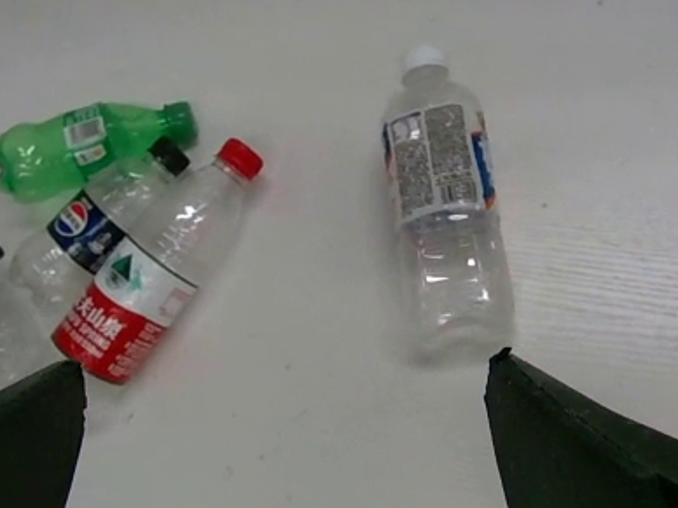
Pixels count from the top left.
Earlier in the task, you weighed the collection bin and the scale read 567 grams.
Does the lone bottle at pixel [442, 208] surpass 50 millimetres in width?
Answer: Yes
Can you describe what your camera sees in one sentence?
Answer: Several plastic bottles lie on a pale surface, with most grouped on the left and one by itself toward the right, and dark gripper fingers show at the bottom corners.
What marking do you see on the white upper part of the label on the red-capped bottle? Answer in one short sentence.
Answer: It has a green triangle-like shape on it.
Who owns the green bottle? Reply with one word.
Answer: Unknown
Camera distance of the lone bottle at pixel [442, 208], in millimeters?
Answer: Maybe 405 millimetres.
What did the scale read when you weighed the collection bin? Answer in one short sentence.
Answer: The scale read 567 grams.
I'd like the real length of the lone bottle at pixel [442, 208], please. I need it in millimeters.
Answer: 210 millimetres end to end.
